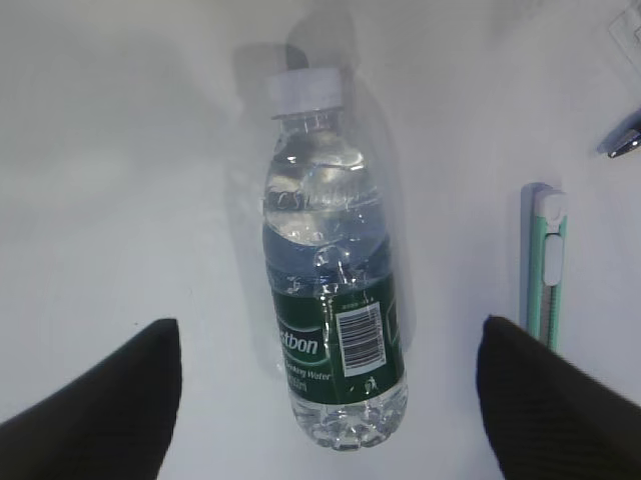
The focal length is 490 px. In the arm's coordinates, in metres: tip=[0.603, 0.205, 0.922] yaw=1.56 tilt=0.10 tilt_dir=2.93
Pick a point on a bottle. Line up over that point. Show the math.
Bottle: at (326, 239)
Going straight down, the gripper lands at: (323, 241)
Gap right in the image ≈ 0.001 m
Gap up in the image ≈ 0.000 m
Image right, in the arm's axes = (cos(yaw), sin(yaw)) = (cos(1.56), sin(1.56)) = (0.011, 1.000)
Image up, in the arm's axes = (-sin(yaw), cos(yaw)) = (-1.000, 0.011)
Move = gap right × image right + gap up × image up = 0.001 × (0.011, 1.000) + 0.000 × (-1.000, 0.011) = (0.000, 0.001) m
Target = tip + move = (0.603, 0.205) + (0.000, 0.001) = (0.603, 0.206) m
Distance to move = √(0.000² + 0.001²) = 0.001 m
Already lined up (within 0.02 m)? 0.001 < 0.02, so yes
